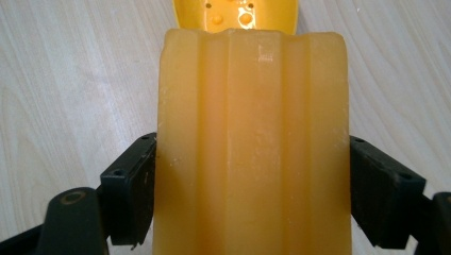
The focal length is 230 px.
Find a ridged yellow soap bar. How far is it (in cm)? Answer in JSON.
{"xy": [252, 196], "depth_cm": 7.9}
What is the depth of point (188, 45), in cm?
8.4
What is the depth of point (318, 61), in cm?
8.3
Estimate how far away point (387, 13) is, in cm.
19.8
